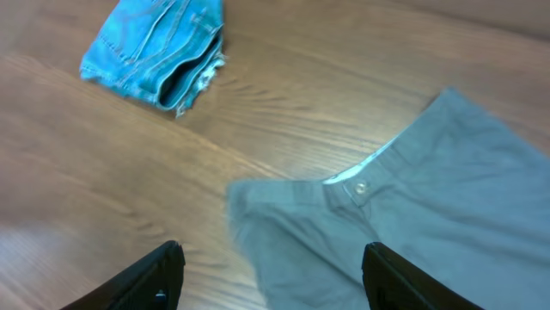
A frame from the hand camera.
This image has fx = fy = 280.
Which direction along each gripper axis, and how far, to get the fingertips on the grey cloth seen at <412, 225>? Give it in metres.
0.200 m to the right, then 0.187 m down, then 0.250 m forward.

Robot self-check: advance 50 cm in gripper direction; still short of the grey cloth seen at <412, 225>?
No.

